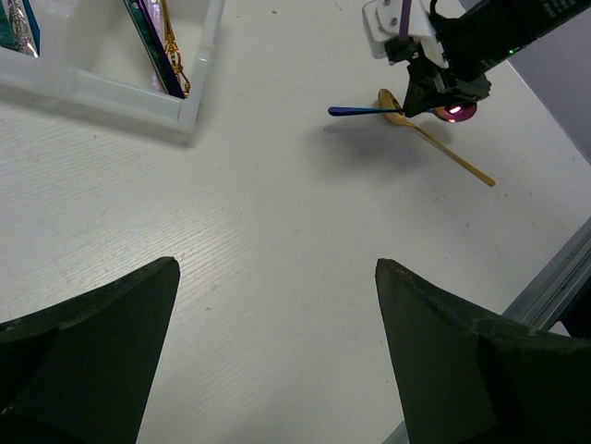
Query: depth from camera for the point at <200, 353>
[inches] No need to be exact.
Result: ~12 in
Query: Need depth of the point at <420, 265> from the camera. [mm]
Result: ~414 mm
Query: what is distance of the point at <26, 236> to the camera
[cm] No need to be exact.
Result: ~29 cm
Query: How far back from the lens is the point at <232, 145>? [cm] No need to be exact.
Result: ~39 cm
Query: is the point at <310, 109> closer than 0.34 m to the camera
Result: no
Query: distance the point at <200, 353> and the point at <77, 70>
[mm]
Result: ~265 mm
